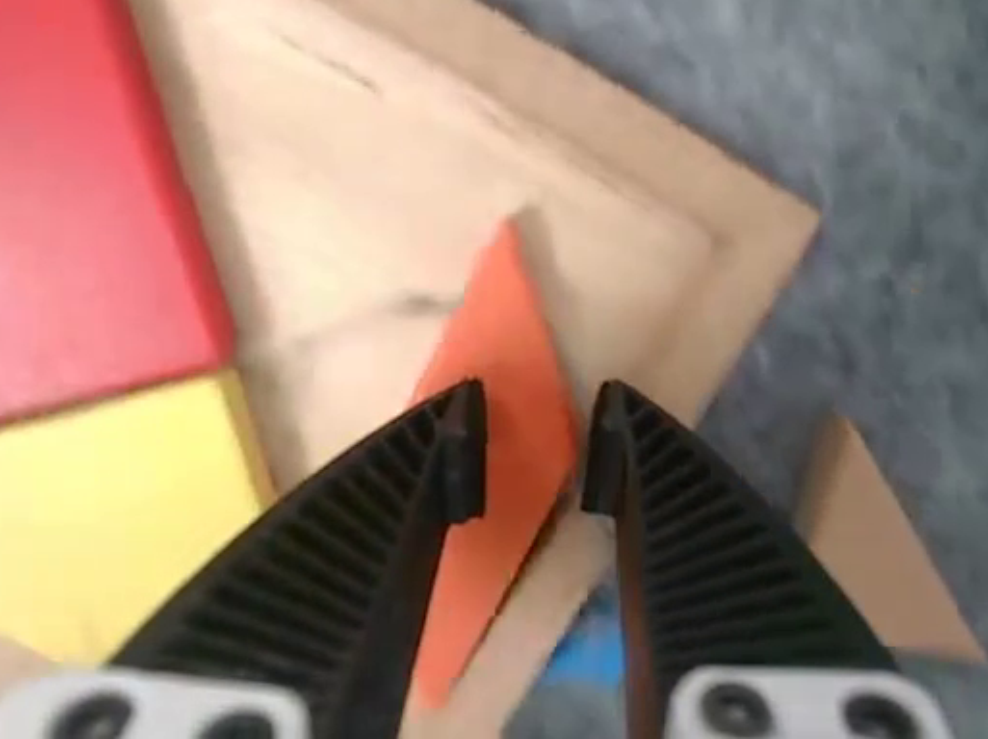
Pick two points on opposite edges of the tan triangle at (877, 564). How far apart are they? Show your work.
Real span ≈ 3.6 cm
Opposite edges: (813, 453), (929, 653)
Apparent span = √((929 - 813)² + (653 - 453)²) = 231 px
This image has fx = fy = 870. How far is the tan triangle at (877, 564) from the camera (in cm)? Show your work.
Distance from the camera = focal length · real span / apparent span = 870 · 3.6 / 231 = 13.6 cm
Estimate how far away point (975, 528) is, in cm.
14.2
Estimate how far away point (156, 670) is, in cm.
7.7
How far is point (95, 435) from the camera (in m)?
0.120
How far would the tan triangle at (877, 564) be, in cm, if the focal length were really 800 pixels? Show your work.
Distance from the camera = focal length · real span / apparent span = 800 · 3.6 / 231 = 12.5 cm
